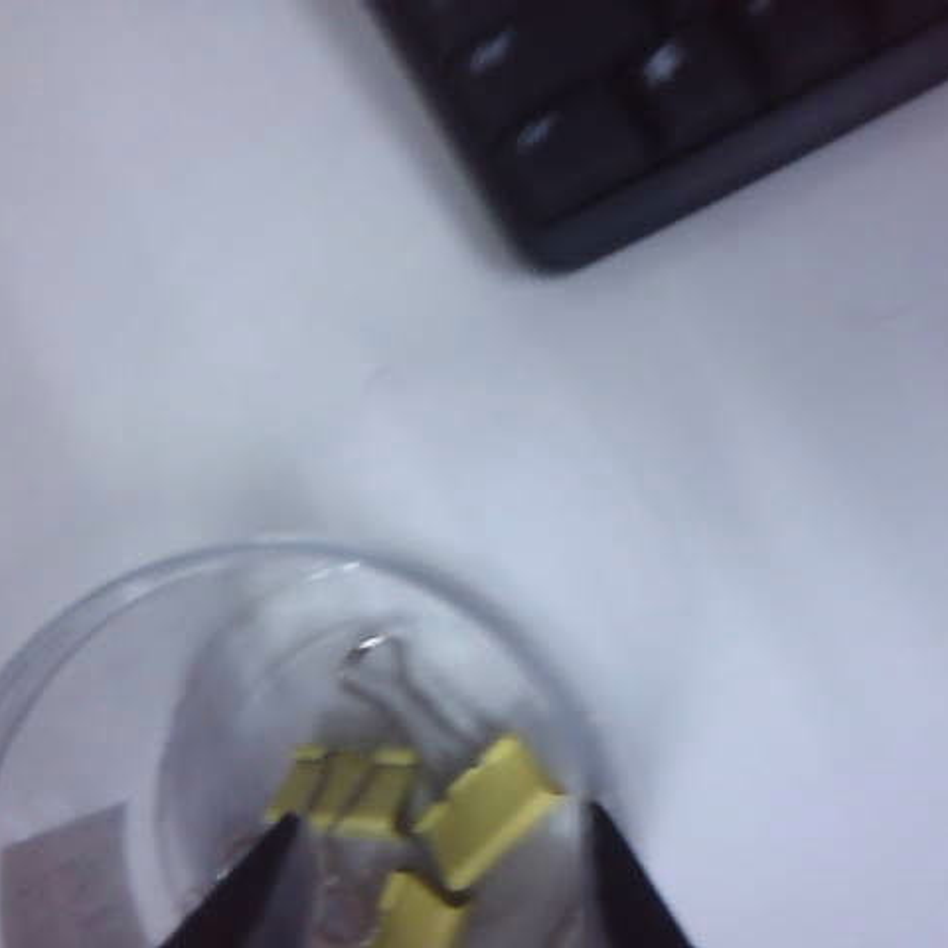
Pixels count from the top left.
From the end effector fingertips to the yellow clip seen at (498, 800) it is 6.6 cm.
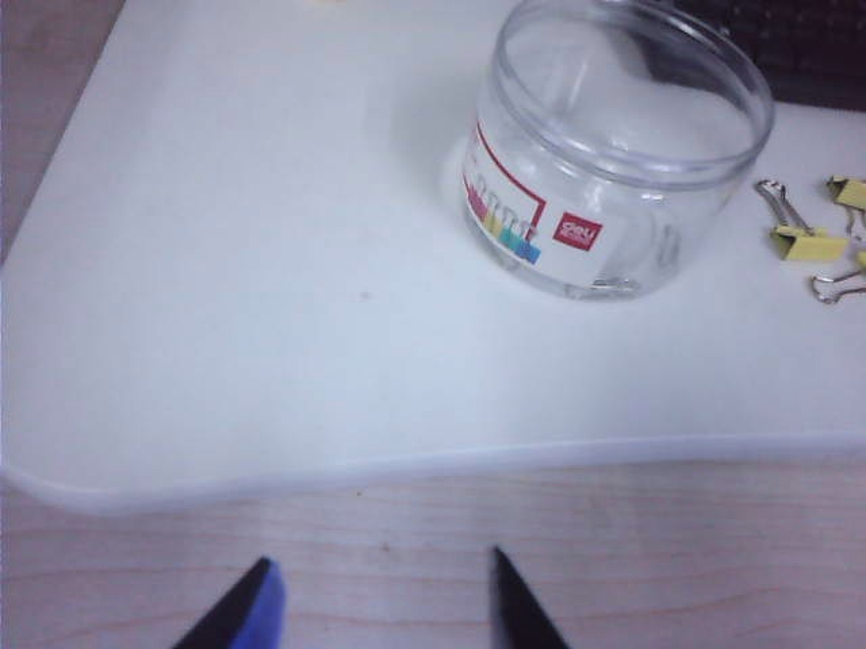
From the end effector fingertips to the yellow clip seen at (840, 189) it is 29.5 cm.
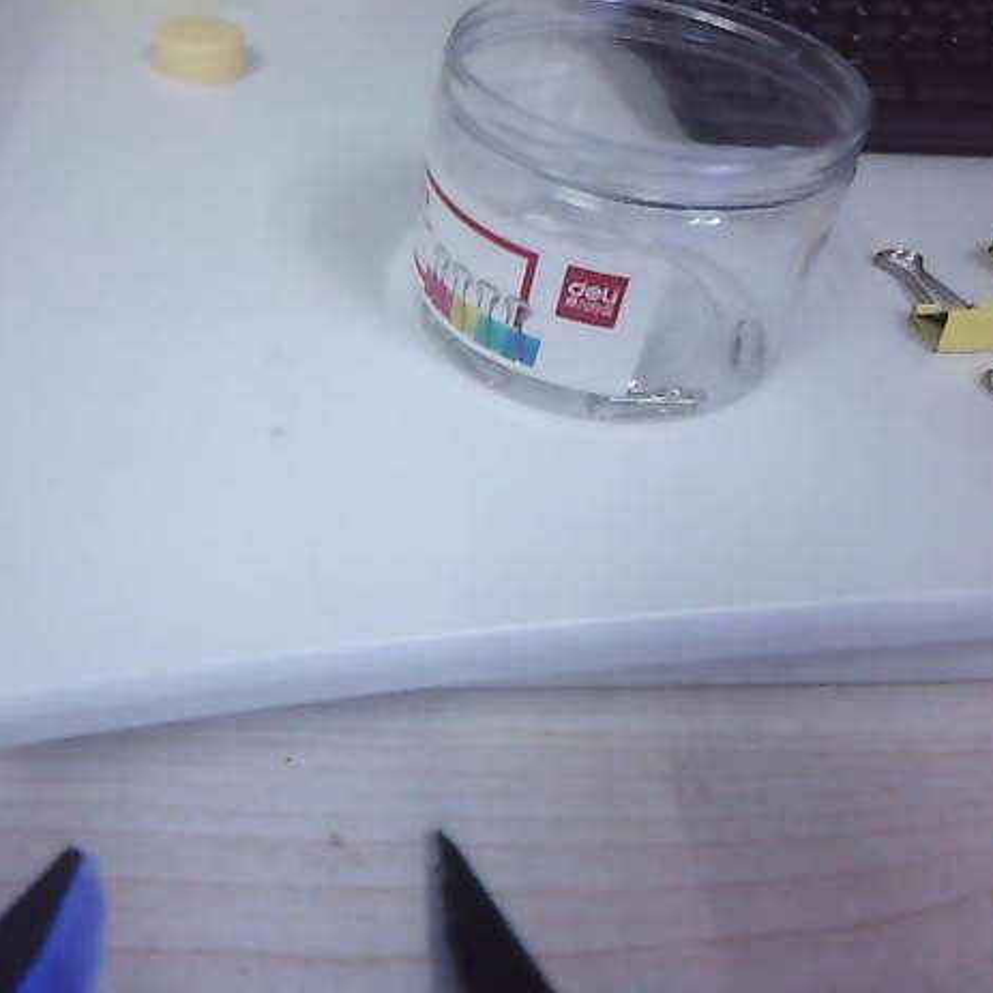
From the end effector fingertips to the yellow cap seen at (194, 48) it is 32.6 cm.
